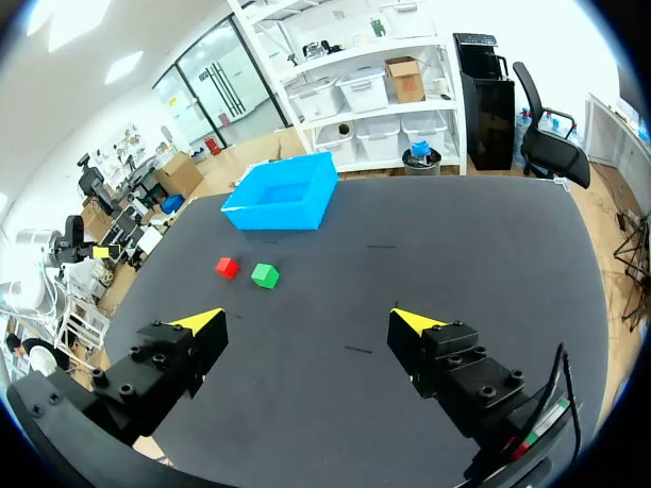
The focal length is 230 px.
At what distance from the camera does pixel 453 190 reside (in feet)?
1.173

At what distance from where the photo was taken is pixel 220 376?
0.280m

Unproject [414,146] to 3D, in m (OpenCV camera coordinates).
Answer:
(0.561, -0.605, 1.236)

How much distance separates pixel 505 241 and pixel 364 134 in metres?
1.397

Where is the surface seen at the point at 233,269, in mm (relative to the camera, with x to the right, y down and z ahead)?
(-179, 51, 412)

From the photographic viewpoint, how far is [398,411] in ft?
0.614

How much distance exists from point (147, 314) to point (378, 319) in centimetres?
56.8

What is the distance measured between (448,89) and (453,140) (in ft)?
1.303

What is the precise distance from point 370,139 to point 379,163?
189 millimetres

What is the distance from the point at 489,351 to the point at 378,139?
4.763 feet

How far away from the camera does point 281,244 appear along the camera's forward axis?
0.428 meters

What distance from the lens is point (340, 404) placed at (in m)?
0.214

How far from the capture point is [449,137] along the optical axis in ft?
4.355

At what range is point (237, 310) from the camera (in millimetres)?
357

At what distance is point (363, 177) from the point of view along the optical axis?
164.1cm

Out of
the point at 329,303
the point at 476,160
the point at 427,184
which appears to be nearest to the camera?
the point at 329,303

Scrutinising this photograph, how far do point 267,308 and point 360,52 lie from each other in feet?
4.695

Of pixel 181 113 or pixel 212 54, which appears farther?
pixel 181 113

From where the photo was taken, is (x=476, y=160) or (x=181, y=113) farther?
(x=181, y=113)

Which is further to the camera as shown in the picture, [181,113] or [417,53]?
[181,113]

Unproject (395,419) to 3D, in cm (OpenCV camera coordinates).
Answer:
(7.8, 19.3, 18.2)

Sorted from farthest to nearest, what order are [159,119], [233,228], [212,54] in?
[159,119]
[212,54]
[233,228]

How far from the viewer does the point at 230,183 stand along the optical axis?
2514mm
